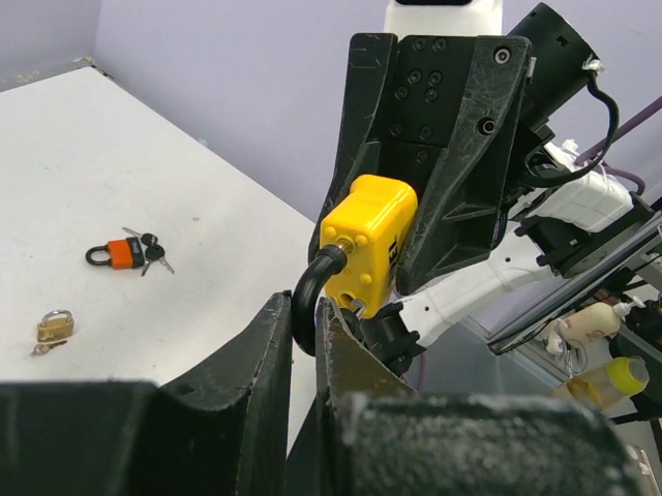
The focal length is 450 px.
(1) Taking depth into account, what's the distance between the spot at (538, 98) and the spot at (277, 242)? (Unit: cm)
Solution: The real-world distance between the spot at (538, 98) and the spot at (277, 242) is approximately 60.0 centimeters.
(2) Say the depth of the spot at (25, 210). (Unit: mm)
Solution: Looking through the camera, the spot at (25, 210) is about 613 millimeters away.
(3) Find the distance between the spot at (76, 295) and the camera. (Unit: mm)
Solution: The spot at (76, 295) appears at a camera distance of 570 millimeters.
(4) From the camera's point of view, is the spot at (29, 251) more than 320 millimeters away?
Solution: yep
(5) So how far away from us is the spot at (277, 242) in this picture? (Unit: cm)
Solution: The range from the camera to the spot at (277, 242) is 82.1 centimeters.
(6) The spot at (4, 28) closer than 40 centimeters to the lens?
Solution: nope
